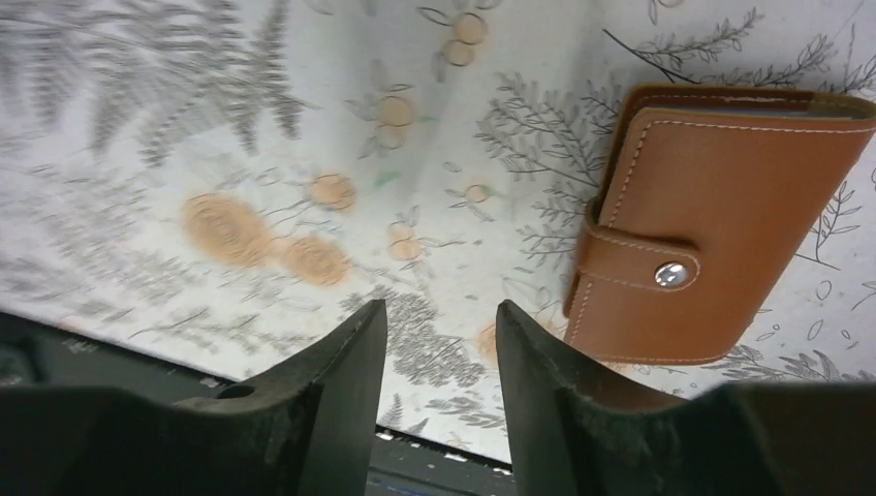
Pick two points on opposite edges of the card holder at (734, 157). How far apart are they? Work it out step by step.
Actual span ≈ 10.3 cm
Edges: (663, 364), (758, 89)
Apparent span = √((758 - 663)² + (364 - 89)²) = 291 px
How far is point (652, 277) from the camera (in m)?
0.148
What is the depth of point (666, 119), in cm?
11.8
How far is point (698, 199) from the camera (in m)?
0.132
